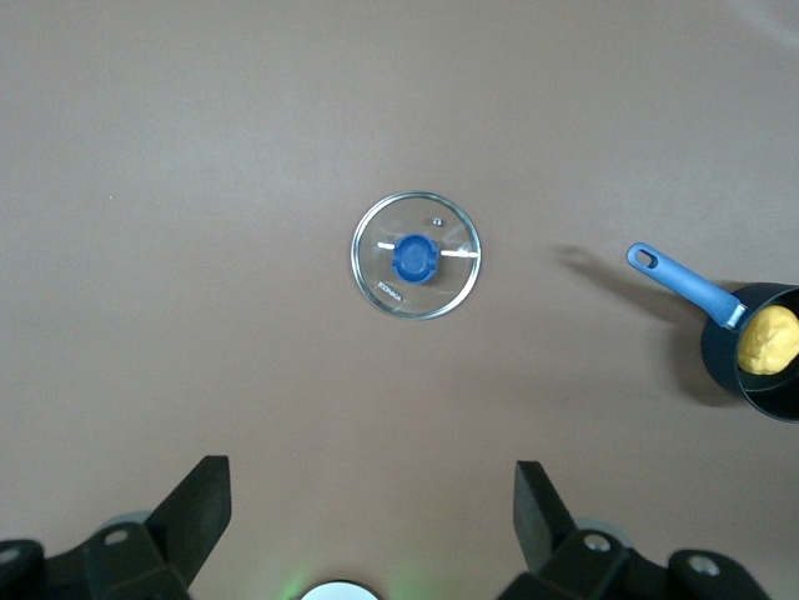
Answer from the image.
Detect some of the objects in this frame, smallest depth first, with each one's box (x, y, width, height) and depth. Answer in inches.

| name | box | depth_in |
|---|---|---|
| glass pot lid | [351, 191, 130, 129] | 23.6 |
| yellow food | [738, 306, 61, 69] | 24.1 |
| blue saucepan | [627, 242, 172, 180] | 25.3 |

